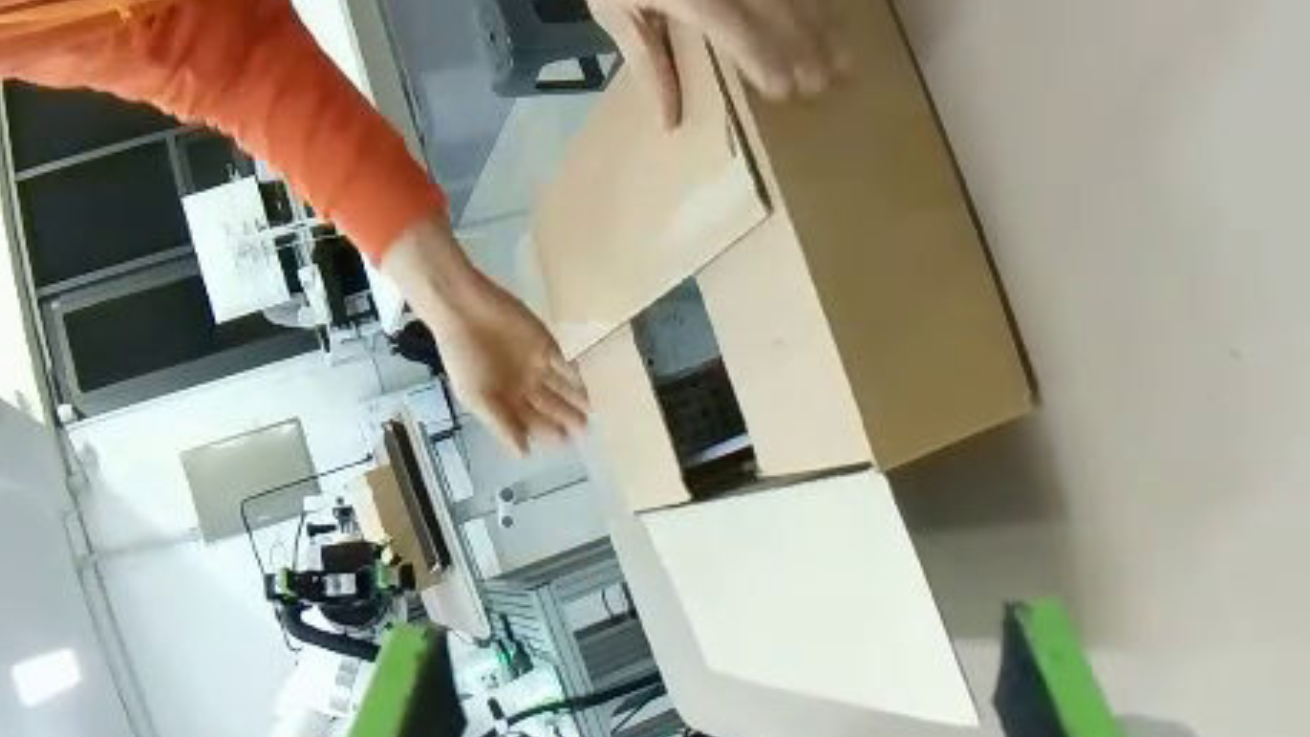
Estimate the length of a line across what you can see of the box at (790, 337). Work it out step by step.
Physical size ≈ 34.8 cm
Endpoints: (676, 57), (947, 720)
Size in the image = √((947 − 676)² + (720 − 57)²) = 716 px
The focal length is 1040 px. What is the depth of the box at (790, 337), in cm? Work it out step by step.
Distance from the camera = focal length × physical size / size in the image = 1040 × 34.8 / 716 = 50.5 cm
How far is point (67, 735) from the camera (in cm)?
382.0
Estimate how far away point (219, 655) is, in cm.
524.3
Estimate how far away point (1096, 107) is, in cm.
40.5
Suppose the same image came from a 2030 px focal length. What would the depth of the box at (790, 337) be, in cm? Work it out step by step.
Distance from the camera = focal length × physical size / size in the image = 2030 × 34.8 / 716 = 98.7 cm
